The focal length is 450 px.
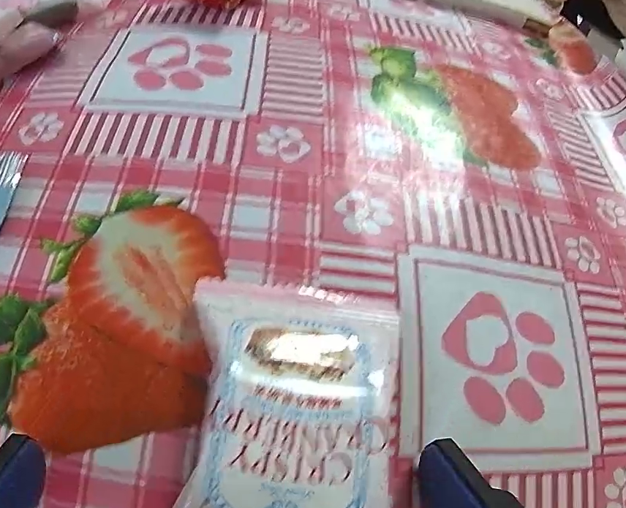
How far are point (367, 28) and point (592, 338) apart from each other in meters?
0.183

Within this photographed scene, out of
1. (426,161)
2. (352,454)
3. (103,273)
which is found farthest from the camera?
(426,161)

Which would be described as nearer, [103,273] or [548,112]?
[103,273]

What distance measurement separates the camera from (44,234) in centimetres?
12.5

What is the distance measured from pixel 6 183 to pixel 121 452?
0.096m

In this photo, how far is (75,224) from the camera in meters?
0.129

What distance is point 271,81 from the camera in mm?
180

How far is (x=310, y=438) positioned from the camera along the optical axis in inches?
3.62

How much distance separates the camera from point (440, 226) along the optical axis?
0.499ft

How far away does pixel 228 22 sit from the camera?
203 millimetres

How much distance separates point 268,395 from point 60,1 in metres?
0.225

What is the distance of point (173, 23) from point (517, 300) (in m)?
0.195

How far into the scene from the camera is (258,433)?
9.0 centimetres

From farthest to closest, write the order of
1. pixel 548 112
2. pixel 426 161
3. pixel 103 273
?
pixel 548 112
pixel 426 161
pixel 103 273

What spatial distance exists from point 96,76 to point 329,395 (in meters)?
0.161

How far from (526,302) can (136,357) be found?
0.410 feet

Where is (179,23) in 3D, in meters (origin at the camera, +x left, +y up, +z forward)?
(0.061, 0.118, 0.198)

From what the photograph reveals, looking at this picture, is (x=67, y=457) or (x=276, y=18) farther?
(x=276, y=18)

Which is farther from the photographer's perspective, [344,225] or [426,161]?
[426,161]

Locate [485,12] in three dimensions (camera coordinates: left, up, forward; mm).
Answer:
(-125, 168, 267)

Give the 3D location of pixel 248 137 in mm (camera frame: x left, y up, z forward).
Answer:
(22, 43, 160)

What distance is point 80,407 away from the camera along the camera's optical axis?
0.330ft

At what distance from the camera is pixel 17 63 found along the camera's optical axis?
15.7cm
